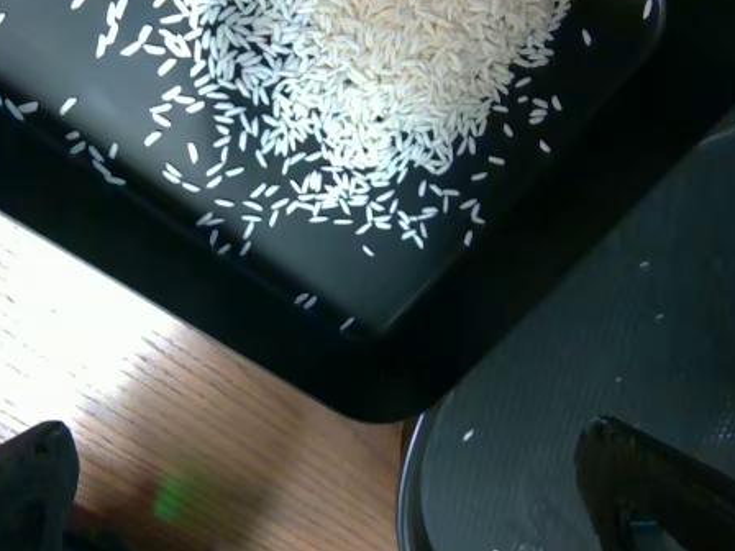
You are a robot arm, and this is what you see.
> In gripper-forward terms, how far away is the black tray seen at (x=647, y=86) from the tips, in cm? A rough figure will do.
The fingertips would come level with the black tray seen at (x=647, y=86) after a forward move of 12 centimetres.
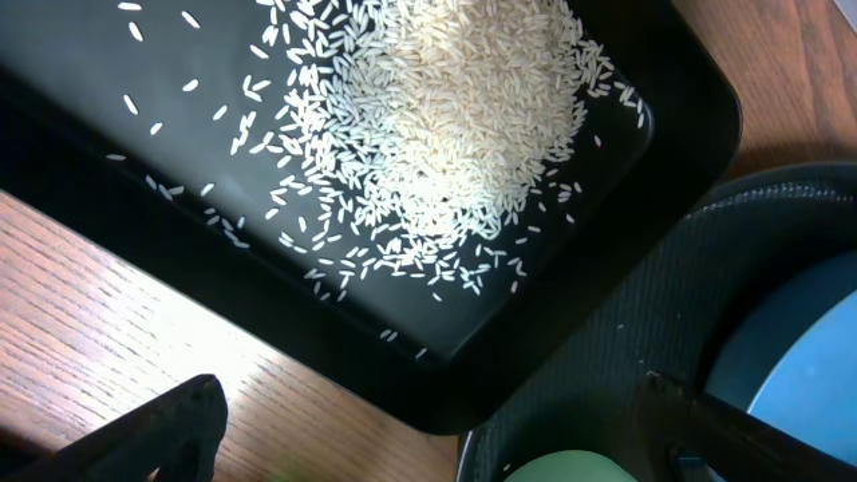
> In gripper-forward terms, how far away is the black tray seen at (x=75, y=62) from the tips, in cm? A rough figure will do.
The fingertips would come level with the black tray seen at (x=75, y=62) after a forward move of 10 centimetres.
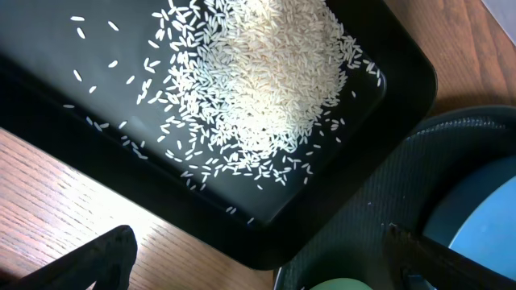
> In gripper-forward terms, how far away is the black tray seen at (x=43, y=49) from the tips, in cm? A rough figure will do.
The fingertips would come level with the black tray seen at (x=43, y=49) after a forward move of 10 centimetres.
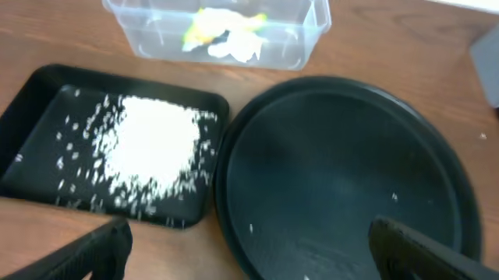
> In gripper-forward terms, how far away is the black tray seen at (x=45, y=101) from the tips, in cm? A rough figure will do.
The fingertips would come level with the black tray seen at (x=45, y=101) after a forward move of 27 centimetres.
